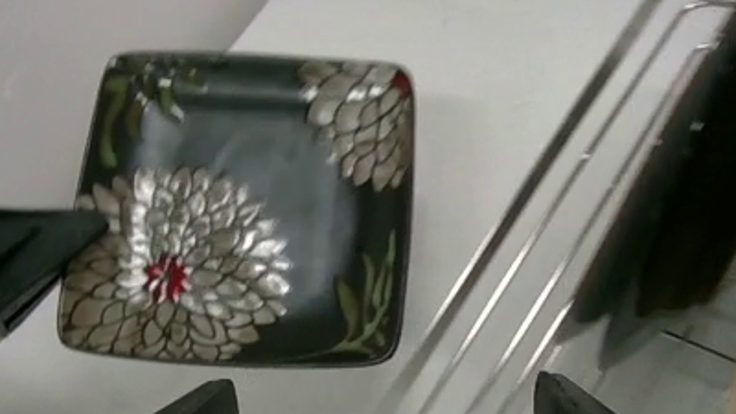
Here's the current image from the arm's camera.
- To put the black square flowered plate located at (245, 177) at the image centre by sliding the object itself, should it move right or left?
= right
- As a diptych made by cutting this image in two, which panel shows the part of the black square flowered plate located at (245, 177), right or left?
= left
